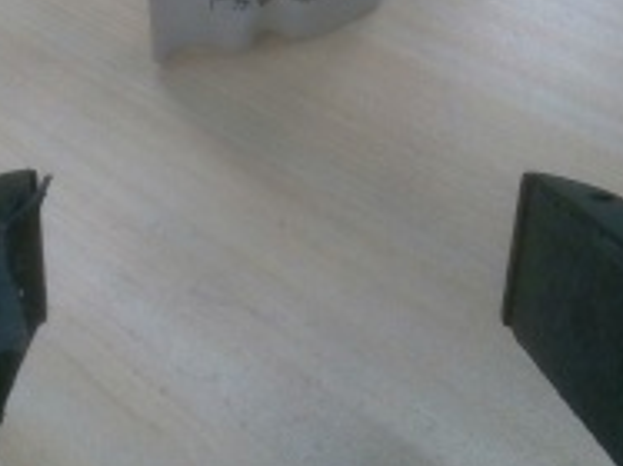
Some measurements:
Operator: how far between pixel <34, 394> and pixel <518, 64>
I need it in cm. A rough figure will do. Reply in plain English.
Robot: The distance is about 14 cm.
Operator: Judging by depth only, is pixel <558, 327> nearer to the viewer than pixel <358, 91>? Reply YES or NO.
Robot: YES.
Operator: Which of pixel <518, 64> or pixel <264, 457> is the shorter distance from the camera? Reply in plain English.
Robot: Pixel <264, 457>, I think.
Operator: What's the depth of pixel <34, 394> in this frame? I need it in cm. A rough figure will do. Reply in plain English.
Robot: 14 cm from the camera.
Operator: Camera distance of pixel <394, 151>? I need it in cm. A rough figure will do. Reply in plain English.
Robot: Depth: 18 cm.
